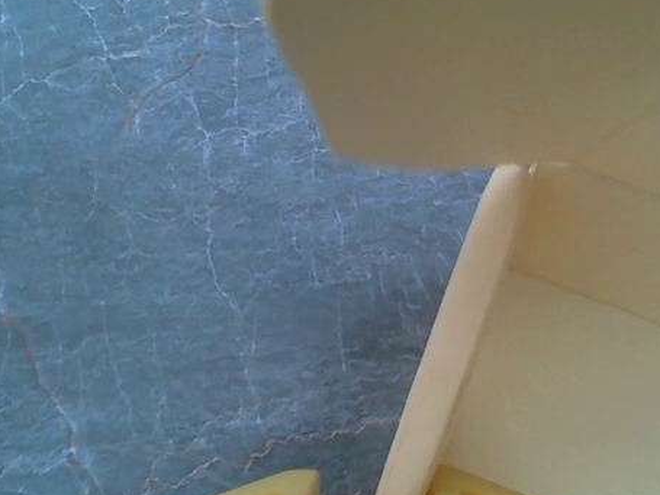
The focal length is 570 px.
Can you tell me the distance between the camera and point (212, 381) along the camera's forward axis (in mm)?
123

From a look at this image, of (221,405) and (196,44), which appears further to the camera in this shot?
(196,44)

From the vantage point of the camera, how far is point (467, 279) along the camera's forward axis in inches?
3.87

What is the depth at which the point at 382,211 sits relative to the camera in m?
0.14

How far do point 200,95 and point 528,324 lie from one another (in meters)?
0.10

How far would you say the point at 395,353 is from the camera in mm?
125

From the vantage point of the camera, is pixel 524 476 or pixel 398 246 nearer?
pixel 524 476

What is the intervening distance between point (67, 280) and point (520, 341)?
10.1 cm

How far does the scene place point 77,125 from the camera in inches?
5.67

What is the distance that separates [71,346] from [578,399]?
0.357 feet

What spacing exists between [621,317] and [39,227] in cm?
13.4

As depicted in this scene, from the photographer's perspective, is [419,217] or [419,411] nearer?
[419,411]

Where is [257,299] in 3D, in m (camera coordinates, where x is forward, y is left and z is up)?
(0.129, 0.016, -0.012)

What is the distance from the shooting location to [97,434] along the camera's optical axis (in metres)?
0.12

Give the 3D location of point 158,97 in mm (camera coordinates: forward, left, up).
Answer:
(147, 43, 37)

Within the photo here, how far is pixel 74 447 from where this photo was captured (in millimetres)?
118

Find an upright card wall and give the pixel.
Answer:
(460, 309)

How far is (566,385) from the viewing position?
11.6 centimetres
